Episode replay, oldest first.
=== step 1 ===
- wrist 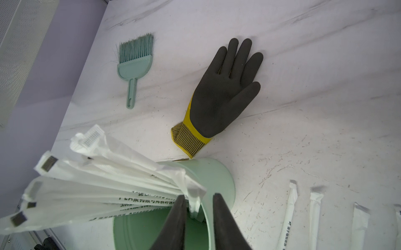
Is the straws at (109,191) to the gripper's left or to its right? left
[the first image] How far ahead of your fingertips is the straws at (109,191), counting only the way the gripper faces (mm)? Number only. 20
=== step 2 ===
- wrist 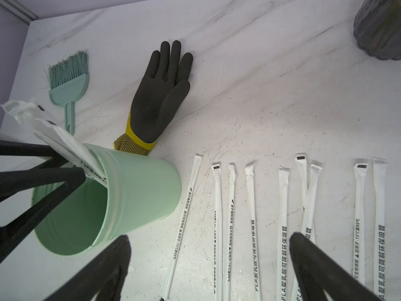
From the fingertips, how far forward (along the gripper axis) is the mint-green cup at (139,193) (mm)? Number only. 90
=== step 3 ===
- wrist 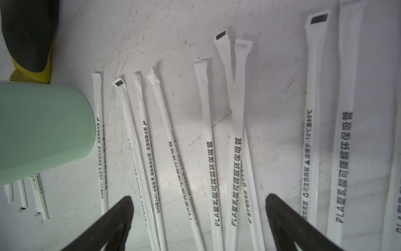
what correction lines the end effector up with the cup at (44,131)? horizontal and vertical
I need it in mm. left by 165 and up by 14
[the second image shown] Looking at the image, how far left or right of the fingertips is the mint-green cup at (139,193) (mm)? left by 81
